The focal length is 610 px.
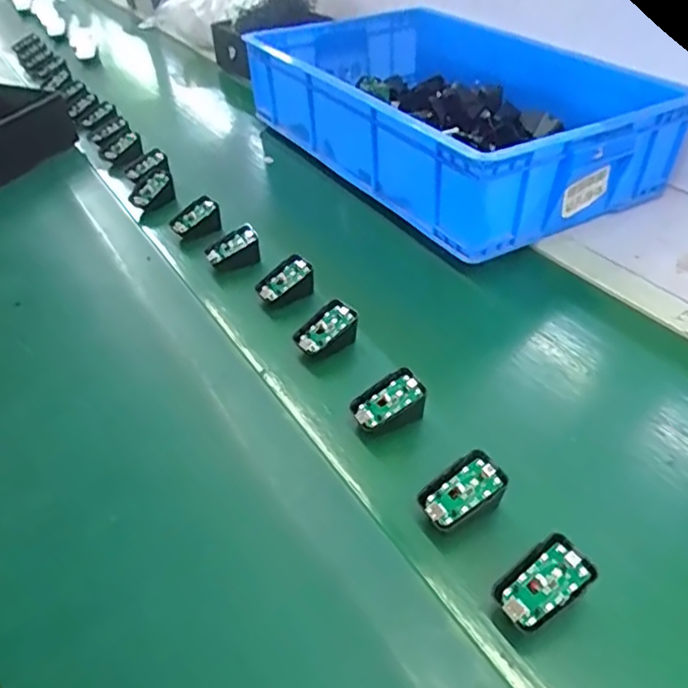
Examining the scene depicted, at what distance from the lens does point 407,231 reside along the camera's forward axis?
3.210ft

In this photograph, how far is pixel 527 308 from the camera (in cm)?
90.9

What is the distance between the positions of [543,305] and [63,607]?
0.70 m

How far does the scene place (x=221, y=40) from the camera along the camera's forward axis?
4.852 feet

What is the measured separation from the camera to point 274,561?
1.604ft

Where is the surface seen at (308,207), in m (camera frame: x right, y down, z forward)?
(-0.059, -0.231, 1.044)

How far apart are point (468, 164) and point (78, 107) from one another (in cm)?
90.0

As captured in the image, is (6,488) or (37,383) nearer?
(6,488)

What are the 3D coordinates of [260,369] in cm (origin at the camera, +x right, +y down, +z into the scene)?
(-8.9, 2.7, 65.8)

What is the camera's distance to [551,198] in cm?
76.6

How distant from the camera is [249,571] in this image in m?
0.49

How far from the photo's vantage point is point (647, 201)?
35.02 inches

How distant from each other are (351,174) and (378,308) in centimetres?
24.7

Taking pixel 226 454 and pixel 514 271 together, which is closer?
pixel 226 454

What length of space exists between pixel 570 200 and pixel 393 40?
0.65 metres

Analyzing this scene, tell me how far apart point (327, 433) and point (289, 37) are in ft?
2.88

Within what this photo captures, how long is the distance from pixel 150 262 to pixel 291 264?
0.686 ft

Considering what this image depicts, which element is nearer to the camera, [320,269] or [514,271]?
[514,271]

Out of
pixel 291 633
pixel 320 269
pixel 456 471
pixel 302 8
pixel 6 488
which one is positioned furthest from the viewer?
pixel 302 8

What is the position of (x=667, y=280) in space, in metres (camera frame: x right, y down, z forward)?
(0.393, -0.077, 0.734)

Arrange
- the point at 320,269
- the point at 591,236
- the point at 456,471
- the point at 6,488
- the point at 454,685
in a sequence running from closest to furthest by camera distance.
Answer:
1. the point at 454,685
2. the point at 456,471
3. the point at 6,488
4. the point at 591,236
5. the point at 320,269

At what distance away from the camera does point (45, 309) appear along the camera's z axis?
2.492ft

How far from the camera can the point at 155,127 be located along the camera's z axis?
1160mm
